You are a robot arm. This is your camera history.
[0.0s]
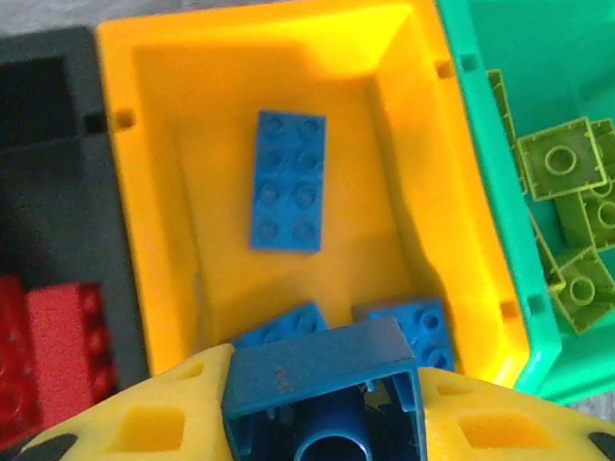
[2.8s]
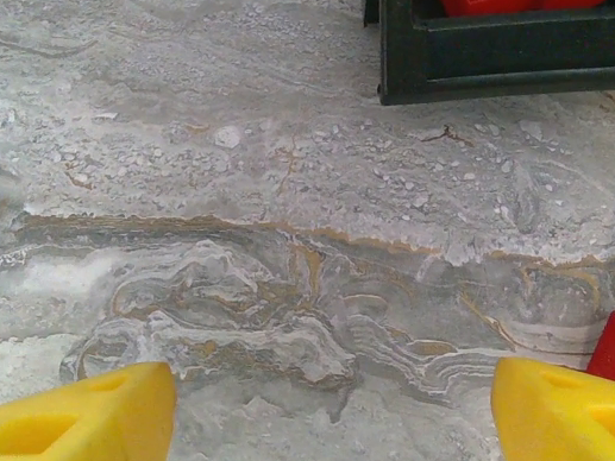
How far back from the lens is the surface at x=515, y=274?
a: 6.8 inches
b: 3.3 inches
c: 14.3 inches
a
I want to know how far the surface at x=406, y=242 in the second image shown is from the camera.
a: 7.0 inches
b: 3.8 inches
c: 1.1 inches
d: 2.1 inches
a
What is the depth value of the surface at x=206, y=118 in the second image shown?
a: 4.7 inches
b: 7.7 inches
b
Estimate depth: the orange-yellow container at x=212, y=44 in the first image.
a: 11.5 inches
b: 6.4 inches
b
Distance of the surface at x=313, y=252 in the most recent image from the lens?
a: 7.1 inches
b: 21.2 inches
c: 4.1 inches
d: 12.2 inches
a
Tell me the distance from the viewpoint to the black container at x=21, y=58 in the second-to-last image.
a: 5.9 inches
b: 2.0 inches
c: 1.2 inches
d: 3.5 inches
a
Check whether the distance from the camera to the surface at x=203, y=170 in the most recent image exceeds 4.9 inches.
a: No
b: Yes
b
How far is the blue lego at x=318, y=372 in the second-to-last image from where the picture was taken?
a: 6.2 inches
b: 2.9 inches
b
